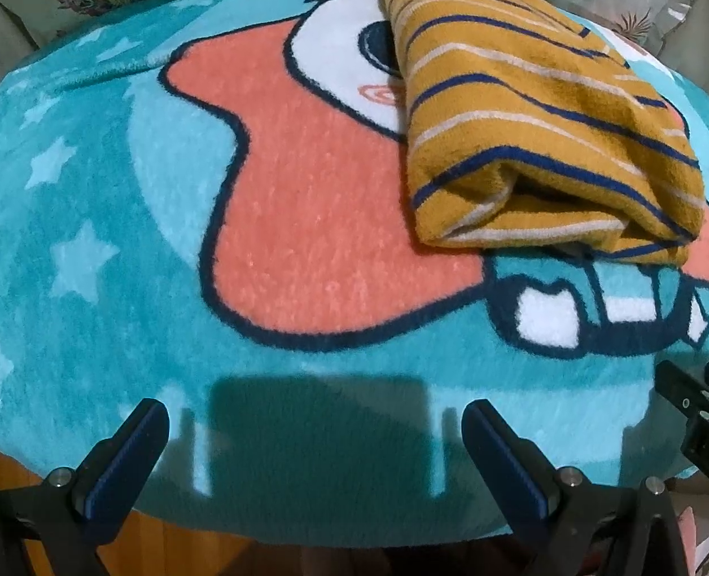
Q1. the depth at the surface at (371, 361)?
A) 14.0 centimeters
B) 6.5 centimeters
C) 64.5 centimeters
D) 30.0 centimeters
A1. A

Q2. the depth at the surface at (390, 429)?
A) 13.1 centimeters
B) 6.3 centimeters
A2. A

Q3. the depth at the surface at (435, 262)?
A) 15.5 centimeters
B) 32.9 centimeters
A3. A

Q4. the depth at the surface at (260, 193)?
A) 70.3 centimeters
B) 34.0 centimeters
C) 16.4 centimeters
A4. C

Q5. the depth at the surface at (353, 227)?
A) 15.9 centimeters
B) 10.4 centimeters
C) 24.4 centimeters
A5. A

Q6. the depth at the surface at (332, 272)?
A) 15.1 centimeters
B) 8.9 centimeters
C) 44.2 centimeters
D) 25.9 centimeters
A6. A

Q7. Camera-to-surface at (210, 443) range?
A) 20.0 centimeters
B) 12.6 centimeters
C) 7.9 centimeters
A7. B

